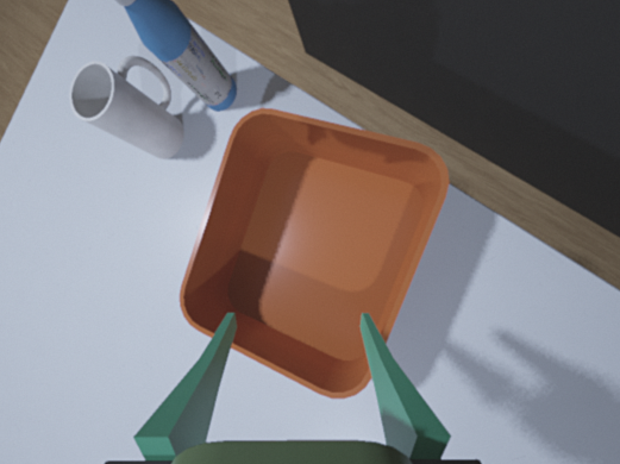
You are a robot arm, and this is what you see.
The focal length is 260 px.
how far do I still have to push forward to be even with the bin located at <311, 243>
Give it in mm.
Approx. 190 millimeters.
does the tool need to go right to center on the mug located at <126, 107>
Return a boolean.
false
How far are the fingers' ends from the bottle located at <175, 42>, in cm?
I estimate 31.3 centimeters.
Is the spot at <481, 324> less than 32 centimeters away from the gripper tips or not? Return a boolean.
true
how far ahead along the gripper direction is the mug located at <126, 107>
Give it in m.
0.237 meters in the pointing direction.
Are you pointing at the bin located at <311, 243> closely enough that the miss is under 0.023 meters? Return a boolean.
false
